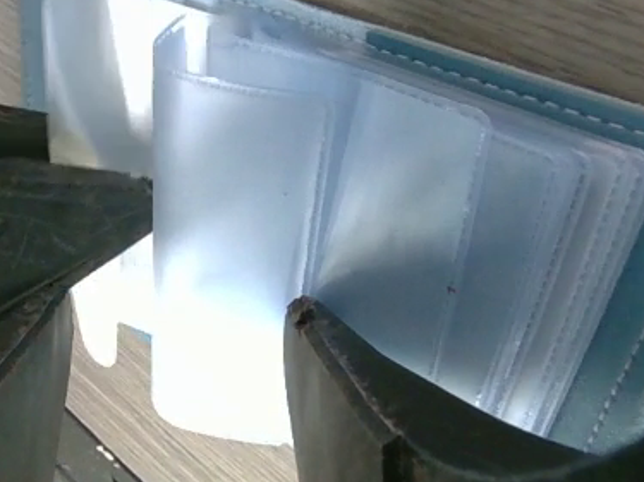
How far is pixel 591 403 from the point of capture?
0.134 meters

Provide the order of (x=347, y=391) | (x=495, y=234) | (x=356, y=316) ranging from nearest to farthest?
(x=347, y=391) → (x=495, y=234) → (x=356, y=316)

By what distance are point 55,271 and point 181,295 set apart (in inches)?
1.04

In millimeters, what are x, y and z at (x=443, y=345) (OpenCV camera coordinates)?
(21, 18, 138)

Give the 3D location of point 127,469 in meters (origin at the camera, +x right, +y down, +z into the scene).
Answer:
(-0.073, 0.086, 0.272)

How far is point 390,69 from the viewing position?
12.8 centimetres

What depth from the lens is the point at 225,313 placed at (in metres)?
0.154

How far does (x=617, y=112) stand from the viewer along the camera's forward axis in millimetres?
111

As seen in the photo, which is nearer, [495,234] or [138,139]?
[495,234]

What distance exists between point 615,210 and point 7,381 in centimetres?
8.9

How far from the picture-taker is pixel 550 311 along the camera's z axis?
0.415ft

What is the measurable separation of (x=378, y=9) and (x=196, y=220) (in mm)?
51

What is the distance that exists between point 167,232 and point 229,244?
1.3 centimetres

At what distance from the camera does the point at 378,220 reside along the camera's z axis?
134 millimetres

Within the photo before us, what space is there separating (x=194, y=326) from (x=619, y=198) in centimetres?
8.5

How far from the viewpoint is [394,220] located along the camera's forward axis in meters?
0.133

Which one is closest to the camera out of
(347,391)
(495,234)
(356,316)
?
(347,391)

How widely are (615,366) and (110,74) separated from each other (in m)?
0.104

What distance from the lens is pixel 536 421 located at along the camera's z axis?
0.455 ft

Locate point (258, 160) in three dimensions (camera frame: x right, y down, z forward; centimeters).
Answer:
(-1.2, -1.5, 13.6)

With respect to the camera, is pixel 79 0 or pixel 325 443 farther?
pixel 79 0

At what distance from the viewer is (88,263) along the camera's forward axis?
149 millimetres
